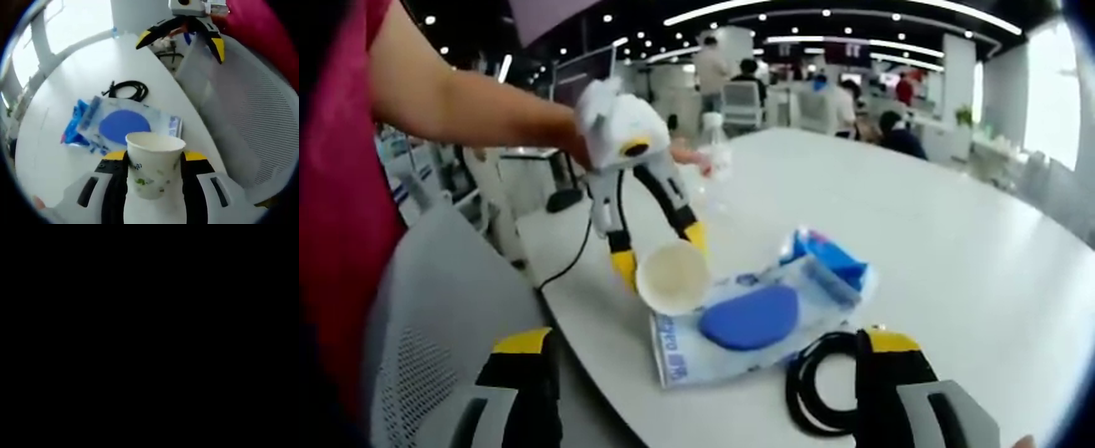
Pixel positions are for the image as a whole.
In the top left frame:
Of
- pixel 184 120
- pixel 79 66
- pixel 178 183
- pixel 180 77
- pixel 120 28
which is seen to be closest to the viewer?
pixel 178 183

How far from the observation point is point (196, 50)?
227 millimetres

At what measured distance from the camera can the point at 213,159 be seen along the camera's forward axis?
0.484 ft

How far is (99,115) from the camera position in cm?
20.0

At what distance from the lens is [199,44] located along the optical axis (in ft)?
0.692

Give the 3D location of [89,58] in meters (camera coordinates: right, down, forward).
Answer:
(-0.504, -0.400, 0.582)

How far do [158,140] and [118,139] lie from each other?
88mm

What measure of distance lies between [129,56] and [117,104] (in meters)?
0.391

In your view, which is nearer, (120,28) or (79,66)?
(79,66)

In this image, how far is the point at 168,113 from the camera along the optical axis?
0.732ft

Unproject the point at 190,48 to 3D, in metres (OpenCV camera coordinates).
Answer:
(0.111, -0.185, 0.247)

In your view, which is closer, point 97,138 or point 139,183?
point 139,183

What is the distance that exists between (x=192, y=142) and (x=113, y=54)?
655 millimetres

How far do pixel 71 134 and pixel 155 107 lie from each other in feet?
0.693

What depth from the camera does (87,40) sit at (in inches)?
57.38

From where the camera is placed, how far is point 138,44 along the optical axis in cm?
16.8

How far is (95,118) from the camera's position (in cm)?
19.5
